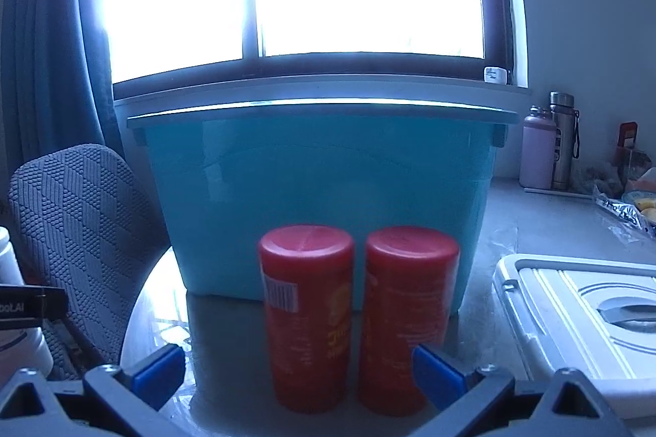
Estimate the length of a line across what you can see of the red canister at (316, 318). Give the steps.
Physical size ≈ 4.5 cm
Edges: (266, 318), (350, 318)
Size in pixels = 350 - 266 = 84 px
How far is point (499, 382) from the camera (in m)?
0.08
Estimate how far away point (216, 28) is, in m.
0.93
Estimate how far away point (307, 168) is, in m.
0.26
